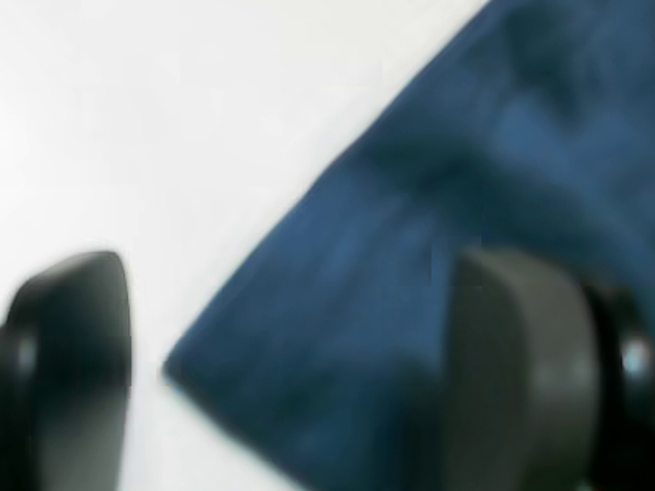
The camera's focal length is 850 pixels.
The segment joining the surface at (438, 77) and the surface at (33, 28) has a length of 7.2 centimetres.
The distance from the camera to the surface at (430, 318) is 14.7 centimetres.
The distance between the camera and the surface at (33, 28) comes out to 13.3 centimetres.
